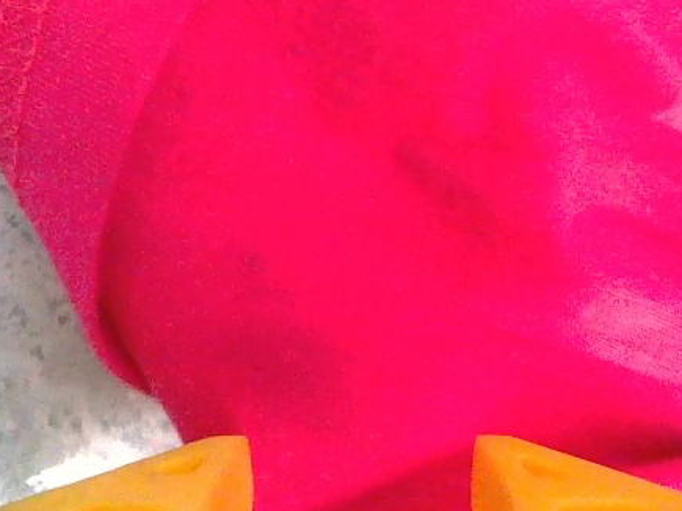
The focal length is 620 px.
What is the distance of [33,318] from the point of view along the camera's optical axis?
9.5cm

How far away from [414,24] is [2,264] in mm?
74

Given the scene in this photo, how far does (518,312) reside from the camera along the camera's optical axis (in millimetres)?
119

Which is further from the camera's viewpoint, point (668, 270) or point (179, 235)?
point (668, 270)

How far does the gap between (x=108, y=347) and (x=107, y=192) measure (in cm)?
2.5

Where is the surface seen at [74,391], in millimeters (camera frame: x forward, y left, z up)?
(100, 43, -22)

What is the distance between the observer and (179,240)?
9.8 cm

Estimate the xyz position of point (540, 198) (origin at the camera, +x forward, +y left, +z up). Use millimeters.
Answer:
(114, -37, 11)

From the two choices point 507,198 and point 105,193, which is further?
point 507,198

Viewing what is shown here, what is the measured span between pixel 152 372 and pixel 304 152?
0.143 feet

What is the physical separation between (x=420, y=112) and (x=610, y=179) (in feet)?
0.151

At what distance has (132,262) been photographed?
0.097m

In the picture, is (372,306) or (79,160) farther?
(372,306)

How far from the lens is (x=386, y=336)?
11.0 cm

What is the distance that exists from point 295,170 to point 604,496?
0.212 feet

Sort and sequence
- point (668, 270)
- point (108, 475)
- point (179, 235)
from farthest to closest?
point (668, 270), point (179, 235), point (108, 475)

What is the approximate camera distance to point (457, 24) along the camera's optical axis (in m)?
0.102

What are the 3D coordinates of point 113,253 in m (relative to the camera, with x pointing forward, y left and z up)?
(0.096, 0.035, 0.000)

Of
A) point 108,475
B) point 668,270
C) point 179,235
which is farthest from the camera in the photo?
point 668,270

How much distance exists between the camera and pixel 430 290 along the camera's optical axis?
113 mm

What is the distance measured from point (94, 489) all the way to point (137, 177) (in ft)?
0.146

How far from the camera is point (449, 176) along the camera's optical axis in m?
0.110

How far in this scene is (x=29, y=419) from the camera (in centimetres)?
9.9
